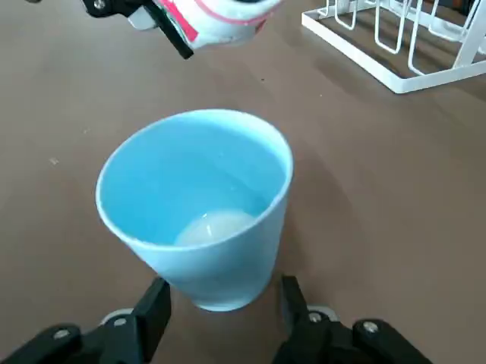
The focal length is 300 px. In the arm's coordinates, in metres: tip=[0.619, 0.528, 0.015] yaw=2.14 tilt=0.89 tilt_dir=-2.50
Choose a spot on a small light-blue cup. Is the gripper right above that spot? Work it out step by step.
Small light-blue cup: at (196, 163)
Going straight down, the gripper lands at: (230, 295)
Error right in the image: about -0.010 m
Error up in the image: about 0.041 m
Image right, in the arm's axes = (cos(yaw), sin(yaw)) = (cos(2.14), sin(2.14)) = (-0.539, 0.842)
Image up, in the arm's axes = (-sin(yaw), cos(yaw)) = (-0.842, -0.539)
Move = error right * image right + error up * image up = -0.010 * (-0.539, 0.842) + 0.041 * (-0.842, -0.539) = (-0.029, -0.031) m
New position = tip + move = (0.619, 0.528) + (-0.029, -0.031) = (0.590, 0.497) m
Length of the move = sqrt((-0.029)^2 + (-0.031)^2) = 0.042 m
Lined up (within 0.02 m)? 0.042 >= 0.02, so no
